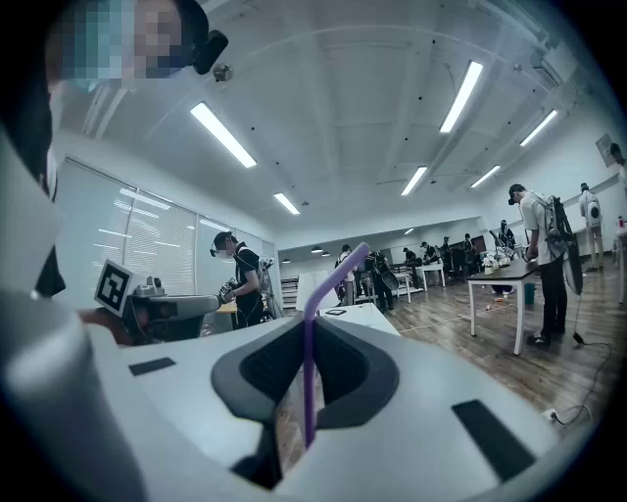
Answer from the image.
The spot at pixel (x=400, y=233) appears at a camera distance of 5.72 meters.
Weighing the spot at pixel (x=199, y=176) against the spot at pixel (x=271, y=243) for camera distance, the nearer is the spot at pixel (x=199, y=176).
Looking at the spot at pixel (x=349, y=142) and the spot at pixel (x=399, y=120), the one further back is the spot at pixel (x=349, y=142).
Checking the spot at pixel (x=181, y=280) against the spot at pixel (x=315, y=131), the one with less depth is the spot at pixel (x=181, y=280).
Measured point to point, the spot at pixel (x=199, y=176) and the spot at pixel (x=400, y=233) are 6.88 meters apart.
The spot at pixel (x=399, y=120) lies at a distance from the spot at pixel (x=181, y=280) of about 4.76 meters.
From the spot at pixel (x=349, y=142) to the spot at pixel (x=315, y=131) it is 0.81 meters.
